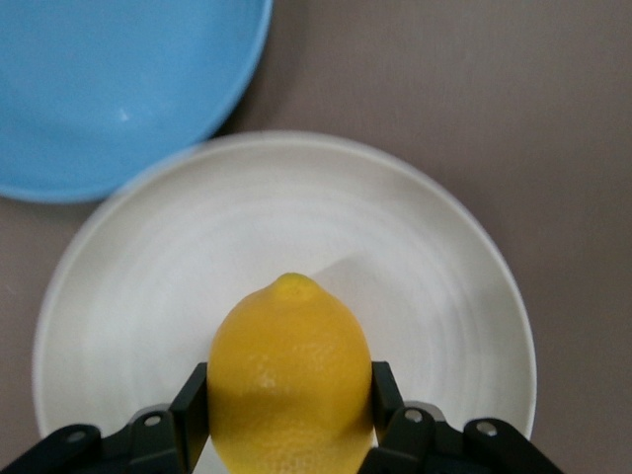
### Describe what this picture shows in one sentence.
A black gripper holds a yellow lemon over a white plate, with part of a blue dish at the upper left.

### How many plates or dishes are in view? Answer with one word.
Two

### camera to the lemon located at column 289, row 373 distance pls
Its depth is about 121 mm.

### depth of pixel column 450, row 326
Maybe 180 mm.

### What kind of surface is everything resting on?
A plain, brownish-grey surface

